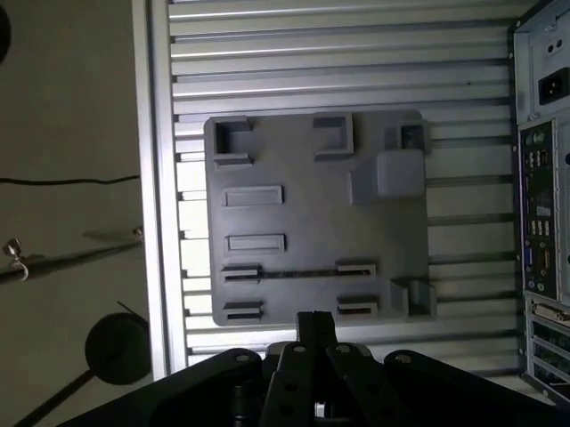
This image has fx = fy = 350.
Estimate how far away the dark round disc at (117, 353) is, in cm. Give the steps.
True span: about 23.2 cm
Edge pixels: (115, 313), (119, 384)
Span in pixels = sqrt((119 - 115)^2 + (384 - 313)^2) = 71 px
Distance from the camera = focal length * true span / span in pixels = 350 * 23.2 / 71 = 114.4 cm
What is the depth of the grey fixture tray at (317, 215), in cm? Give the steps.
True span: about 21.5 cm
Edge pixels: (209, 221), (426, 214)
Span in pixels = sqrt((426 - 209)^2 + (221 - 214)^2) = 217 px
Distance from the camera = focal length * true span / span in pixels = 350 * 21.5 / 217 = 34.7 cm
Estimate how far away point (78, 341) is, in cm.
117.0
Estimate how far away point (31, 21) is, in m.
1.153
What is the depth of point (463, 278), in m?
0.356
